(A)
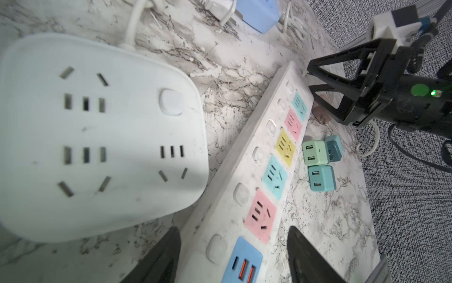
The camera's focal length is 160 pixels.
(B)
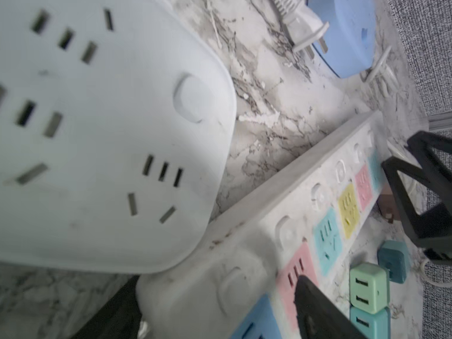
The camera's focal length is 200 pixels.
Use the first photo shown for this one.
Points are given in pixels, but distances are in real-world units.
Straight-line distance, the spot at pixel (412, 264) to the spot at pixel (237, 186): 68.9 centimetres.
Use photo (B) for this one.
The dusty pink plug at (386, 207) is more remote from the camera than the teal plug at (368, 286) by 7.6 centimetres.
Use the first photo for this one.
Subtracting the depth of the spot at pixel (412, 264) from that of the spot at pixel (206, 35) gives -27.9 centimetres.
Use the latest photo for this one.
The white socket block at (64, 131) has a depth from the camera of 5.5 centimetres.
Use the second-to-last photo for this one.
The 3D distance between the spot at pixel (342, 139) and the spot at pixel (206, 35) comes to 43.8 centimetres.
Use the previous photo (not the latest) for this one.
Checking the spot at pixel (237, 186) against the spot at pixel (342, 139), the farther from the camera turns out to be the spot at pixel (342, 139).
